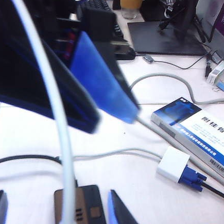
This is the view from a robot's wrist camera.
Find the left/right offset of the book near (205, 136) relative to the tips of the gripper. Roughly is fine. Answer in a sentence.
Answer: Taken left-right from the claw, the book near (205, 136) is located 25 cm right.
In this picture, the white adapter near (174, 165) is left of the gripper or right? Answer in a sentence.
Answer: In the photo, the white adapter near (174, 165) is found to the right of the gripper.
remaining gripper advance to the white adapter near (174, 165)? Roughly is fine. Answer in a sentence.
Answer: Projected onto the approach axis, the distance from the fingertips to the white adapter near (174, 165) comes to 24 cm.
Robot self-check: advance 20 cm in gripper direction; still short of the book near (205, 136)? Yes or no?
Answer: yes
